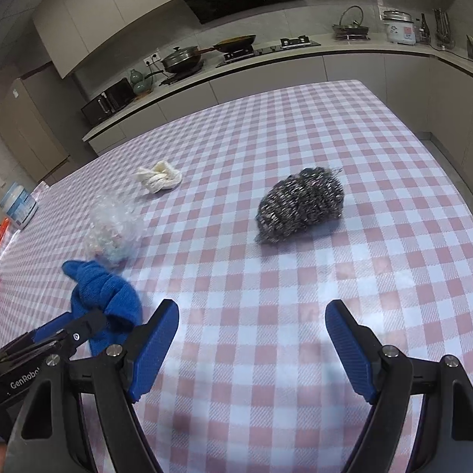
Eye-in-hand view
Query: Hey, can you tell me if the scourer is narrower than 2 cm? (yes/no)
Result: No
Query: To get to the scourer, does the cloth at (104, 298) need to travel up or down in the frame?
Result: Up
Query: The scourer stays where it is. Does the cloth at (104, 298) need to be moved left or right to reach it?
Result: Right
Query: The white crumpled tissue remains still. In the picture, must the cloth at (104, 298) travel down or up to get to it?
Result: Up
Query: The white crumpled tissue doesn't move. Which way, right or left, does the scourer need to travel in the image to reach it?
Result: Left
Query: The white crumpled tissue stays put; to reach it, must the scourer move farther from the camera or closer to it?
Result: Farther
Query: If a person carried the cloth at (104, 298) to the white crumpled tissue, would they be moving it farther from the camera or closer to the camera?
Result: Farther
